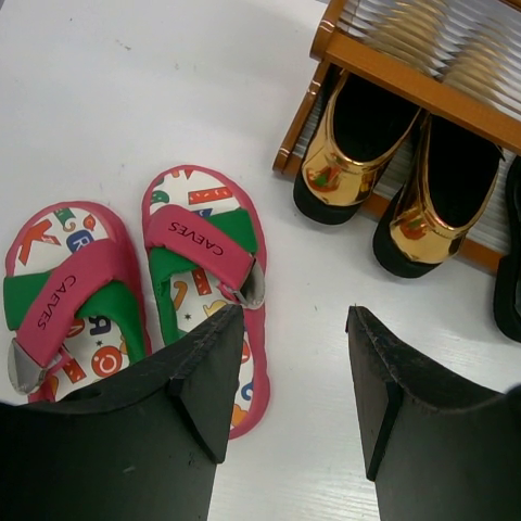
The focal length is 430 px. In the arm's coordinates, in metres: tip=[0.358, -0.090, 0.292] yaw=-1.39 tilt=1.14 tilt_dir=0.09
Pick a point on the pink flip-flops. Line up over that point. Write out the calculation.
Pink flip-flops: at (193, 250)
Going straight down, the gripper lands at: (255, 349)
Offset right in the picture ≈ -0.053 m
Offset up in the picture ≈ 0.073 m
Picture right, in the arm's axes = (cos(yaw), sin(yaw)) = (cos(-1.39), sin(-1.39)) = (0.180, -0.984)
Picture up, in the arm's axes = (-sin(yaw), cos(yaw)) = (0.984, 0.180)
Move = offset right * picture right + offset up * picture up = -0.053 * (0.180, -0.984) + 0.073 * (0.984, 0.180) = (0.062, 0.065) m
Target = tip + move = (0.358, -0.090) + (0.062, 0.065) = (0.420, -0.025) m
Length of the move = sqrt(0.062^2 + 0.065^2) = 0.090 m
Lined up already (within 0.02 m)? 0.090 >= 0.02, so no
